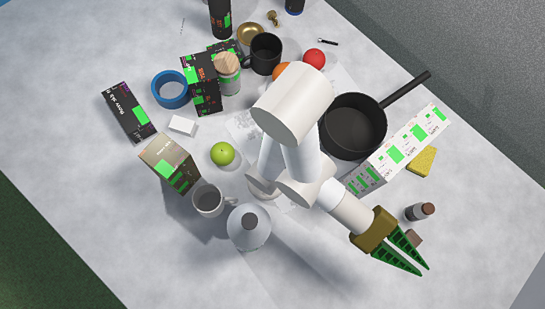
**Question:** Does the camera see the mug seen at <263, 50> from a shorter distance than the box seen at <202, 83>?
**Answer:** No

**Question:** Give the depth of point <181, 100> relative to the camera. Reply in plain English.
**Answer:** Point <181, 100> sits 101.4 cm from the camera.

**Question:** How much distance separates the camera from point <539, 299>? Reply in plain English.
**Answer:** Point <539, 299> sits 88.2 cm from the camera.

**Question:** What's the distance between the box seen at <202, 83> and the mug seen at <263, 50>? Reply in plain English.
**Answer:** distance from the box seen at <202, 83> to the mug seen at <263, 50> is roughly 31.6 cm

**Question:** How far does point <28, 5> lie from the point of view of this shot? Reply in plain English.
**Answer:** From the lens, point <28, 5> is about 110.7 cm away.

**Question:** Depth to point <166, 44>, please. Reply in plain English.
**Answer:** In camera coordinates, point <166, 44> has a depth of 110.1 cm.

